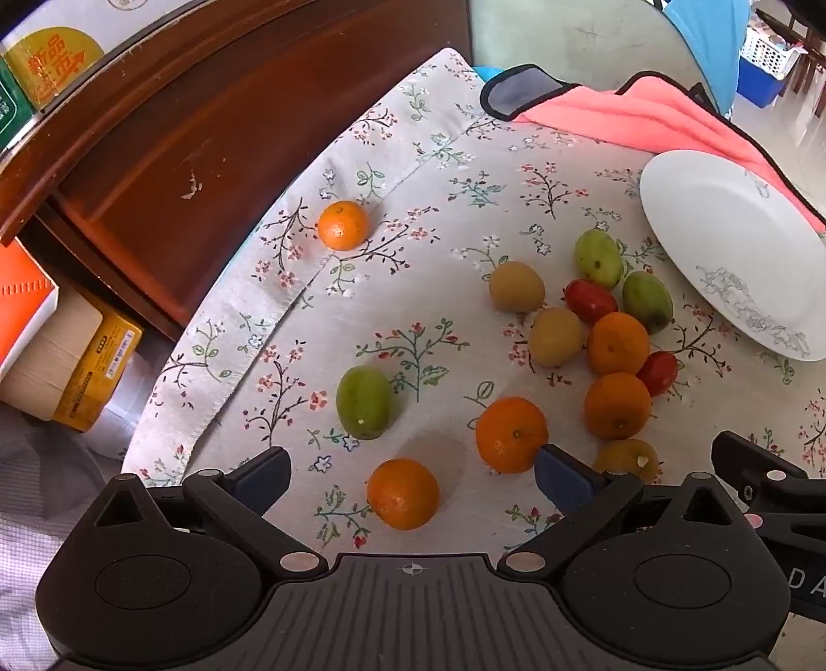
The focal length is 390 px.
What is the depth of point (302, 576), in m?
0.06
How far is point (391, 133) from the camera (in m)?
0.27
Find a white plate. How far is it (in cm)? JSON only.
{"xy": [732, 234], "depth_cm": 20.8}
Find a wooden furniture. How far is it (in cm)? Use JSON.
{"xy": [153, 171], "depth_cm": 15.8}
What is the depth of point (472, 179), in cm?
26.0
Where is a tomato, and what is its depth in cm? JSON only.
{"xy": [658, 373], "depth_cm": 16.5}
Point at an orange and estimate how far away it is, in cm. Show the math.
Location: (511, 429)
Endpoints: (490, 466), (530, 402)
Apparent size = √((530 − 490)² + (466 − 402)²) = 75 px
Actual size ≈ 3.3 cm
Distance = focal length × actual size ÷ apparent size = 390 × 3.3 ÷ 75 = 17.2 cm
